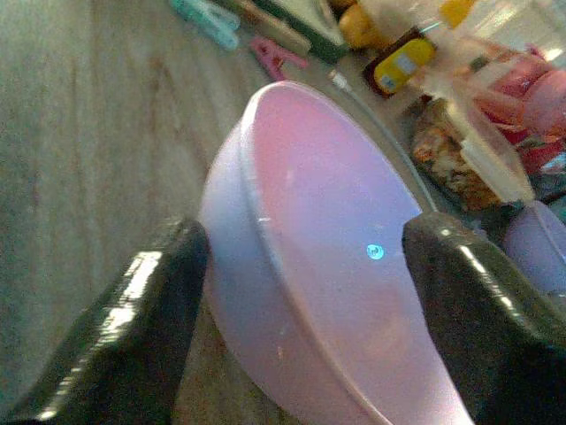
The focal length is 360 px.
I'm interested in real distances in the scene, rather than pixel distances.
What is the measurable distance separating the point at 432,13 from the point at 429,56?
0.144 ft

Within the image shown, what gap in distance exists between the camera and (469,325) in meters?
0.07

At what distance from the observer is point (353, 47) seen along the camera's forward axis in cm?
44.5

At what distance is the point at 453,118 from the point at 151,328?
383 mm

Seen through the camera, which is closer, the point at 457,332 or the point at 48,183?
the point at 457,332

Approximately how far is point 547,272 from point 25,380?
1.322 ft

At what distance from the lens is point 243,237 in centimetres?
8.7

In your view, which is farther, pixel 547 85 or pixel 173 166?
pixel 547 85

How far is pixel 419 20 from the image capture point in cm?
40.0

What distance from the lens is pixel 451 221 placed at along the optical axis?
87 millimetres

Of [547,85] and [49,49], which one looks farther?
[547,85]

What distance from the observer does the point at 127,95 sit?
0.593 feet

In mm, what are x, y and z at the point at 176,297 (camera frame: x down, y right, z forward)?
(19, -22, 74)

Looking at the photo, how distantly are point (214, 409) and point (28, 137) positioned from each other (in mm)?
120

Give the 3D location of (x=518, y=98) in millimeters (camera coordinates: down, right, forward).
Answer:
(-130, 287, 433)

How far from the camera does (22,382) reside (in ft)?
0.31

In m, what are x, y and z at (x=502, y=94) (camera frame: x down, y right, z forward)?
(-0.138, 0.272, 0.441)

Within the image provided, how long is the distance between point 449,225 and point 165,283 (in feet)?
0.21

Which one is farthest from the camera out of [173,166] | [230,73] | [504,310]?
[230,73]

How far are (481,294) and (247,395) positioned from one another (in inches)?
3.92

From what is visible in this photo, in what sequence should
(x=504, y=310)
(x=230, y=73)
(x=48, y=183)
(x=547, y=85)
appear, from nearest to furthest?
(x=504, y=310), (x=48, y=183), (x=230, y=73), (x=547, y=85)

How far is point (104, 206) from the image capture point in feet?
0.45

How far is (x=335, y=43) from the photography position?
37.3 centimetres
